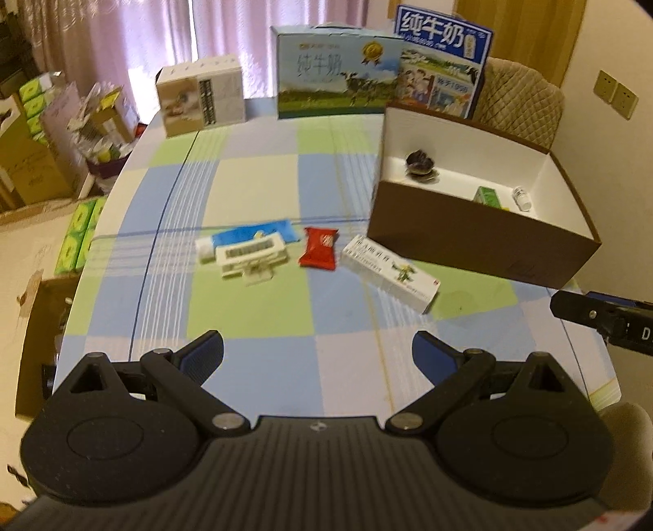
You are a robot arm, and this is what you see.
Question: Checking: how far is point (205, 314) from my camera right now?
Answer: 13.3 inches.

Question: Does point (185, 297) sit beyond the 20 inches mark from the camera?
Answer: No

Question: From the camera's viewpoint, is point (310, 260) closer in than point (355, 137)?
Answer: Yes

Question: Find the depth of point (272, 409).
Answer: Estimated at 11.0 inches.

Question: Distance, point (310, 260) to point (272, 409)?
Answer: Around 7.4 inches, point to point.

Question: Depth-wise, which is further back, point (340, 128) or point (217, 68)?
Answer: It would be point (340, 128).

